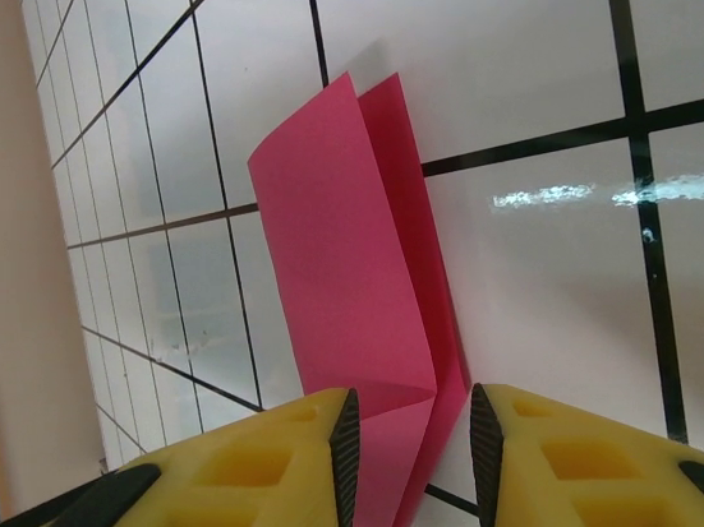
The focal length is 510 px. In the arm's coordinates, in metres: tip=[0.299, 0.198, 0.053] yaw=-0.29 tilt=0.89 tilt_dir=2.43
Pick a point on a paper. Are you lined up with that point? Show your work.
Paper: at (349, 259)
Spot straight below the gripper: (545, 350)
Offset right in the image ≈ -0.067 m
Offset up in the image ≈ 0.014 m
Image right, in the arm's axes = (cos(yaw), sin(yaw)) = (cos(-0.29), sin(-0.29)) = (0.958, -0.286)
Image up, in the arm's axes = (-sin(yaw), cos(yaw)) = (0.286, 0.958)
Move = offset right × image right + offset up × image up = -0.067 × (0.958, -0.286) + 0.014 × (0.286, 0.958) = (-0.060, 0.033) m
Goal = tip + move = (0.299, 0.198) + (-0.060, 0.033) = (0.239, 0.231) m
Length of the move = √((-0.060)² + 0.033²) = 0.068 m
Lined up (within 0.02 m)? 0.068 ≥ 0.02, so no
